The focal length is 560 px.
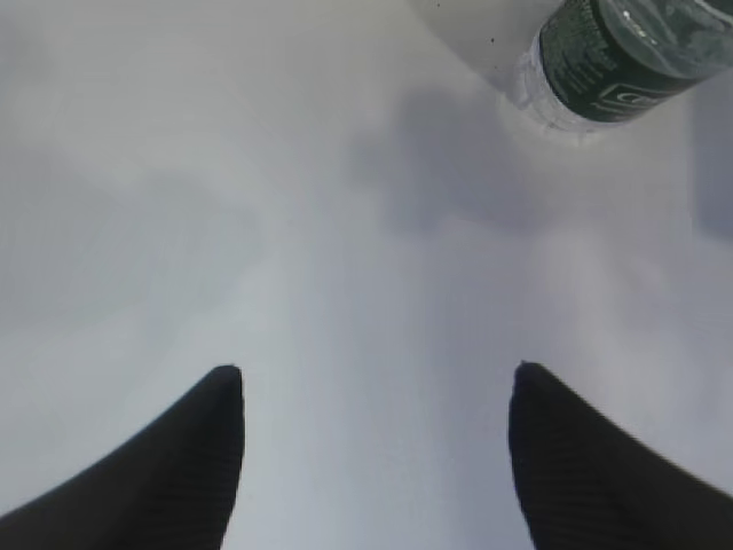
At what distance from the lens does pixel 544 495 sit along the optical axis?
100mm

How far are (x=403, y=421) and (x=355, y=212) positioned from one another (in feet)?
0.313

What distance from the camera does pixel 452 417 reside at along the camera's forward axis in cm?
25.2

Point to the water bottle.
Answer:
[619,57]

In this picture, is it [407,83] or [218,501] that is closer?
[218,501]

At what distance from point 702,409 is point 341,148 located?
0.202m

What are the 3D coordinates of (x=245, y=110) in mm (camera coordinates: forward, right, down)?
(253, -54, -65)

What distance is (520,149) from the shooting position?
259 millimetres

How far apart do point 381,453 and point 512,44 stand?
0.638ft

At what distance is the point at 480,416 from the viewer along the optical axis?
0.253m

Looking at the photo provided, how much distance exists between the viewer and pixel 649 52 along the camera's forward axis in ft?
0.579

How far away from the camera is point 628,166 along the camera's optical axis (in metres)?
0.261

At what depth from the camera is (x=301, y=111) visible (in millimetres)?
254

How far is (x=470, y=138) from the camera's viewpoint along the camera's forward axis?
258 millimetres

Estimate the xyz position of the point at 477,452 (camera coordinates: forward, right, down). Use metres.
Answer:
(0.252, 0.049, 0.087)

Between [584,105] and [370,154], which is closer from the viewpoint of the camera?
[584,105]

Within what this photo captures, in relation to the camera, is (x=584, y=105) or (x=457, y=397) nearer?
(x=584, y=105)

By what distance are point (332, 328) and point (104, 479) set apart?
0.175m
